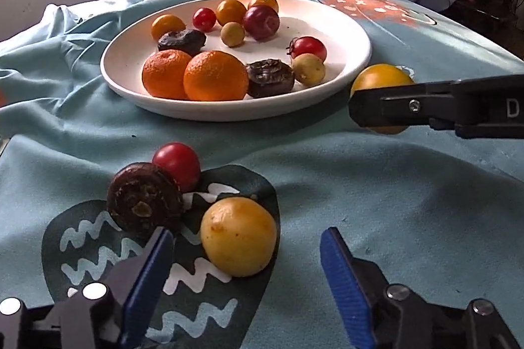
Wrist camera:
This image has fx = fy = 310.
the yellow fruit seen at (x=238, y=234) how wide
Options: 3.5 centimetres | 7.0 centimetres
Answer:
3.5 centimetres
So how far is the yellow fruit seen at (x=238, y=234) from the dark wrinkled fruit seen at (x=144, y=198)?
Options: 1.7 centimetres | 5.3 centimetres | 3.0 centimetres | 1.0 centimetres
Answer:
5.3 centimetres
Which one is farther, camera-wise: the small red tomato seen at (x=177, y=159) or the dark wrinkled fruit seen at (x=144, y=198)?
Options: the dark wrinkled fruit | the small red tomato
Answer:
the small red tomato
